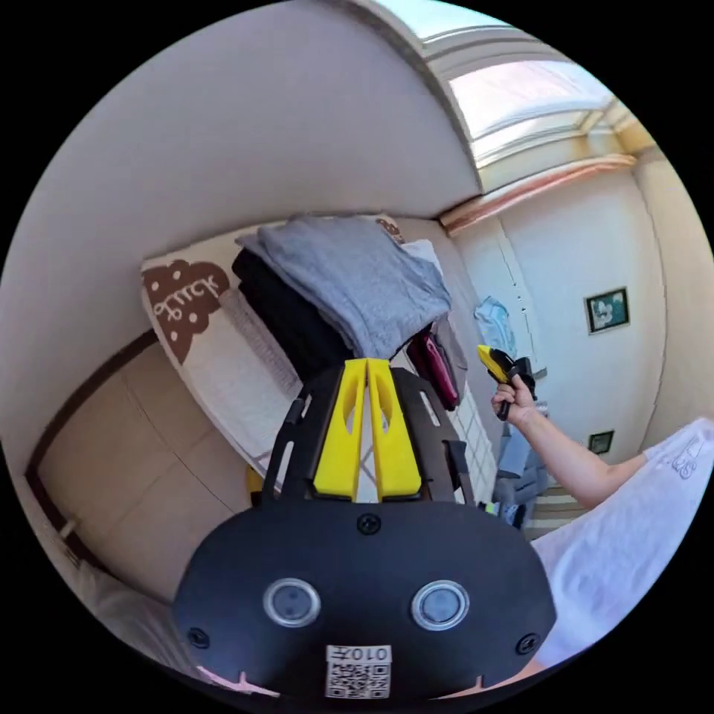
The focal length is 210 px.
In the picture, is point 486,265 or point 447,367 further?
point 486,265

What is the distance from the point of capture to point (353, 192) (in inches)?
21.92

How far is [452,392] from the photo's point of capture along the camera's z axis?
0.72 m

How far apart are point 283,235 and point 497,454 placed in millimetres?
1936

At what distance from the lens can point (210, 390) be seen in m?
0.32

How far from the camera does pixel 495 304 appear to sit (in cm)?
174.5

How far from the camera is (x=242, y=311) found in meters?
0.34

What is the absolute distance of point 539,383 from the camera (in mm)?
1972

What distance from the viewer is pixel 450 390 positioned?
714 millimetres

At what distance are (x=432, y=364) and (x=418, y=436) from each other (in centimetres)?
66.9

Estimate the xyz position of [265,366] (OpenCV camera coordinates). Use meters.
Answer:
(-0.178, 0.005, 0.371)

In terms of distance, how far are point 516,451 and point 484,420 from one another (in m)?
1.40

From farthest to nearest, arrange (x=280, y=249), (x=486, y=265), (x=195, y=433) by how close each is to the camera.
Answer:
(x=486, y=265)
(x=195, y=433)
(x=280, y=249)

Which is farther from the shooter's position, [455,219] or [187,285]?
[455,219]

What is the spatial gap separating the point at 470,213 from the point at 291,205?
1.55m

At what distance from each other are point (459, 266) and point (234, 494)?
2216mm

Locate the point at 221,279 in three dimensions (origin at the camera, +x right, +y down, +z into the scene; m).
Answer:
(-0.276, -0.168, 0.343)

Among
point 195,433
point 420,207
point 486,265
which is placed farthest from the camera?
point 486,265

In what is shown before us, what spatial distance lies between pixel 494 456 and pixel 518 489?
2244mm

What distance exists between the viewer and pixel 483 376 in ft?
4.57

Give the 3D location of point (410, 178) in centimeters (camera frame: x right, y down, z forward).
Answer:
(20.1, -71.8, 60.6)

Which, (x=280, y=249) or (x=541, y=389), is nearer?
(x=280, y=249)

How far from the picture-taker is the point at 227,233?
371mm
